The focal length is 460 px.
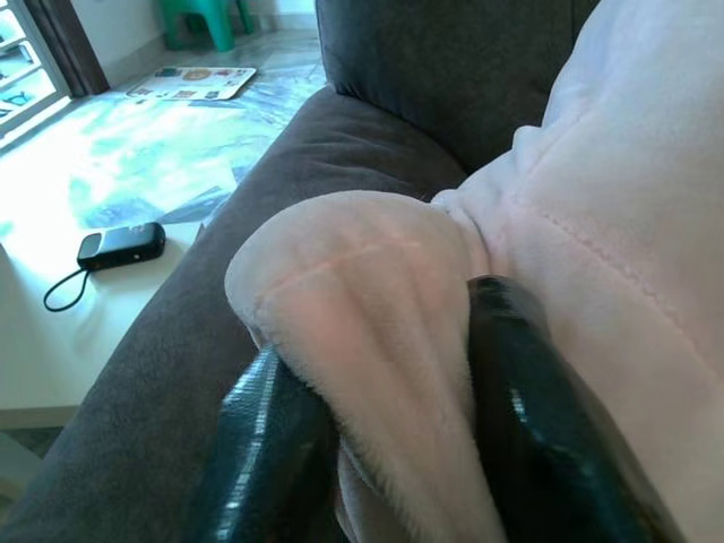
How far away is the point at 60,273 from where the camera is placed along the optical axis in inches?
27.83

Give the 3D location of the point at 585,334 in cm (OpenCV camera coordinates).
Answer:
(4.0, 1.2, 8.3)

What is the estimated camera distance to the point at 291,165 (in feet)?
1.548

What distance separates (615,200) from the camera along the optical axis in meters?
0.089

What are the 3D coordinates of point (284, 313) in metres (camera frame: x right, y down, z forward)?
(-0.011, 0.006, 0.061)

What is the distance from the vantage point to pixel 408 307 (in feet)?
0.217

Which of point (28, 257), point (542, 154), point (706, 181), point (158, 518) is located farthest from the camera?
point (28, 257)

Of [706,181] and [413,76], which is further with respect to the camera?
[413,76]

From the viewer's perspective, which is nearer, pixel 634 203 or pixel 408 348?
pixel 408 348

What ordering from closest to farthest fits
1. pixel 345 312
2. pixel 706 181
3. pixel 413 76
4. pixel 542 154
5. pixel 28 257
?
pixel 345 312, pixel 706 181, pixel 542 154, pixel 413 76, pixel 28 257

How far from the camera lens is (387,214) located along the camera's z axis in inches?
3.14

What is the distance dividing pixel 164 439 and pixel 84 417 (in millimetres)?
62

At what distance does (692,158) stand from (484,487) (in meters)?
0.074

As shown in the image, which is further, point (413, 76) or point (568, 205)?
point (413, 76)

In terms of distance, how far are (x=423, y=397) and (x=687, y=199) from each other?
6.5 centimetres

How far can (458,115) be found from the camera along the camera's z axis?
0.531 meters

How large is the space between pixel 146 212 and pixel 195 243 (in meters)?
1.160

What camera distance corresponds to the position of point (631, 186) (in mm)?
90

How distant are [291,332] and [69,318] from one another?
0.706 meters

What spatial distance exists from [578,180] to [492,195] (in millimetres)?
23

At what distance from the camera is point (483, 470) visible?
64 millimetres

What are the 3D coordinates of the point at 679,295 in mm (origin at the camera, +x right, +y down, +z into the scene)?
(55, 5, 79)

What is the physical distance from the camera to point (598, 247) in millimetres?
86
